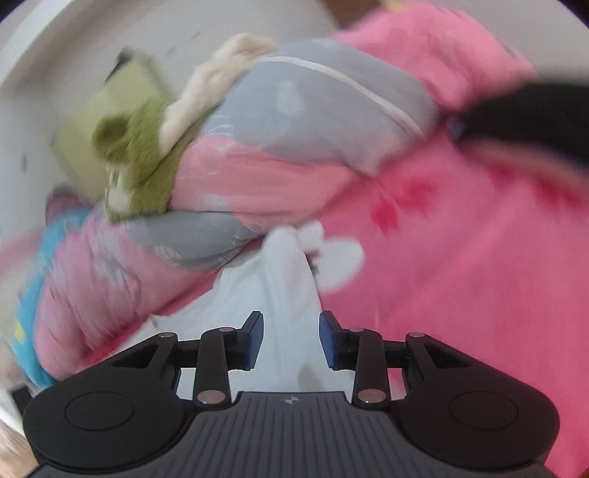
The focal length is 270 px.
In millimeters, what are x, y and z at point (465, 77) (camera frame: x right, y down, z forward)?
(321, -320, 356)

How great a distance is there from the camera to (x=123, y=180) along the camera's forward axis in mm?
378

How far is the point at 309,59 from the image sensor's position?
1.111 ft

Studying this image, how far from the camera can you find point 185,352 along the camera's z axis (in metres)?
0.085

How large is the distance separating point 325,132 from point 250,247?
213 mm

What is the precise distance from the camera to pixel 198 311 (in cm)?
38.7

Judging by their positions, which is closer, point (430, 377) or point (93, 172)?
point (430, 377)

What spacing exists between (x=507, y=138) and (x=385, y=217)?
0.644ft

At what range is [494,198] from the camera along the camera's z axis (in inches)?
9.11

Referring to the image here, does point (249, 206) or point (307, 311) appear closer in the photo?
point (307, 311)

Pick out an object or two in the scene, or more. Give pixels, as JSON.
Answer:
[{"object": "dark sleeve", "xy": [526, 114]}]

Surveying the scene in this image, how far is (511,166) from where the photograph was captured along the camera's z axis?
0.808ft

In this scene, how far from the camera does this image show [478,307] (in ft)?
0.543

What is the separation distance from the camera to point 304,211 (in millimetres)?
421

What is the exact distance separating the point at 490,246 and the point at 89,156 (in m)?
2.388

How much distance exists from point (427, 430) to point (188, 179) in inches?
16.45

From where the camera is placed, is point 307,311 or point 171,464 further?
point 307,311

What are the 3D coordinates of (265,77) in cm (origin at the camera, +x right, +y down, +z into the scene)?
(-3.9, -26.0, 35.2)
